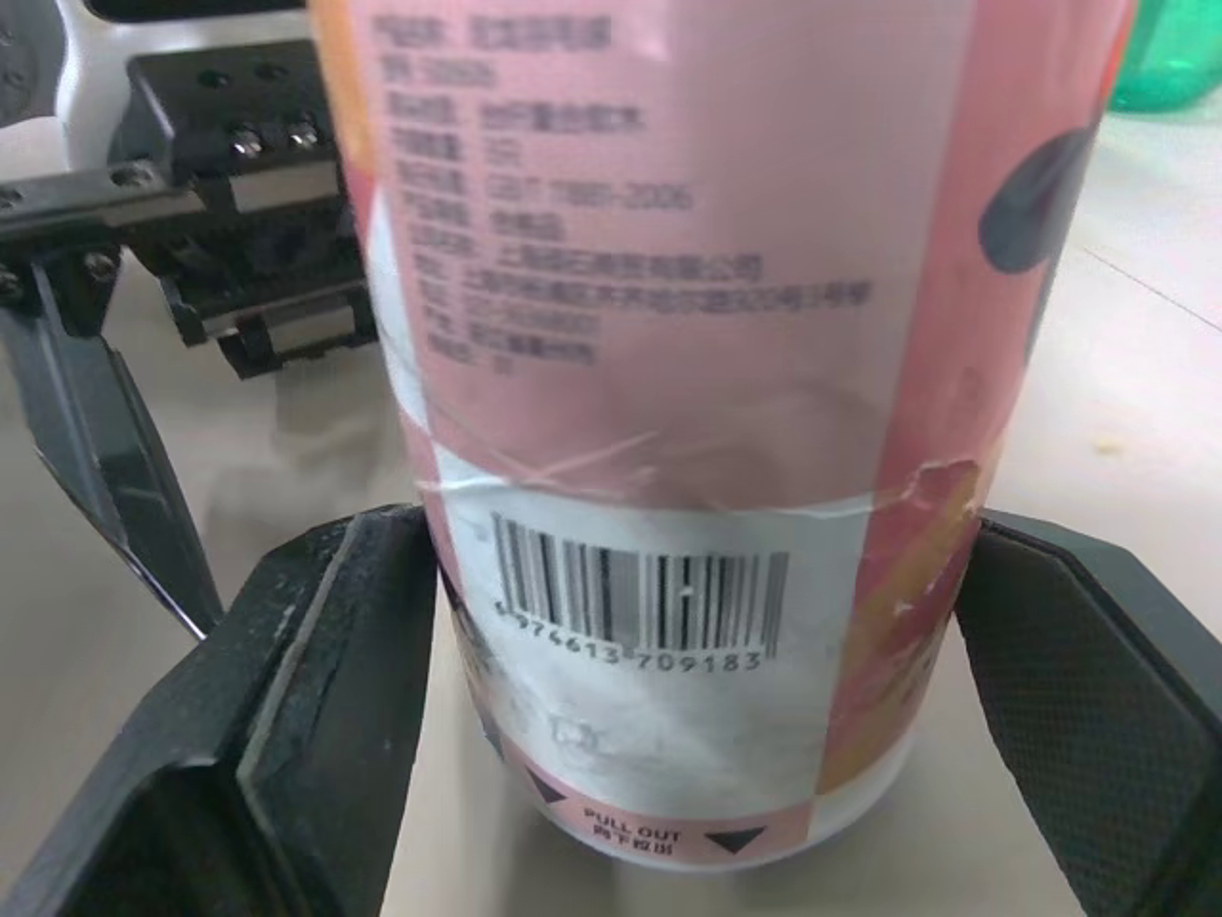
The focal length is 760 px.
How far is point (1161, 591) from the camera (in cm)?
6.8
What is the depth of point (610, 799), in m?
0.078
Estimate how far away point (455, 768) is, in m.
0.103
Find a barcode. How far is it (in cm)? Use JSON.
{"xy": [673, 602], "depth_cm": 6.1}
